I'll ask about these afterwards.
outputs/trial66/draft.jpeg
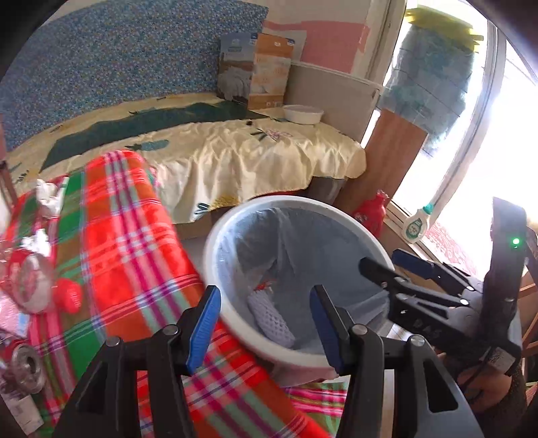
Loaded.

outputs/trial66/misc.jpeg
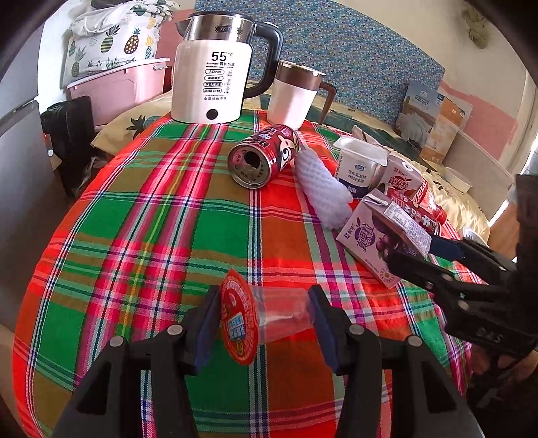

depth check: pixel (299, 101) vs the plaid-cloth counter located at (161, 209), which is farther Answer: pixel (299, 101)
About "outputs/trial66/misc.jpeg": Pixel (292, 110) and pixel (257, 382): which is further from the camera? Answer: pixel (292, 110)
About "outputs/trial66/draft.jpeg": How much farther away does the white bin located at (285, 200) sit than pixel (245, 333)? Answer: 15.0 centimeters
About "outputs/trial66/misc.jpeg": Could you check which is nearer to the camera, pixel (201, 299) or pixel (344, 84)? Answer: pixel (201, 299)
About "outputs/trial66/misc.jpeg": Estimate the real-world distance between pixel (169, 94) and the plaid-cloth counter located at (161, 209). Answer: 93.1 centimeters
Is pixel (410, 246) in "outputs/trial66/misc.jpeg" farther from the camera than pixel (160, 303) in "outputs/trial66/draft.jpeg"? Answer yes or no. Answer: no
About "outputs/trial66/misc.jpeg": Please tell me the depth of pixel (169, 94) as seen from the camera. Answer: 72.6 centimeters
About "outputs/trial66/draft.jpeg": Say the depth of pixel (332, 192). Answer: 102.4 centimeters
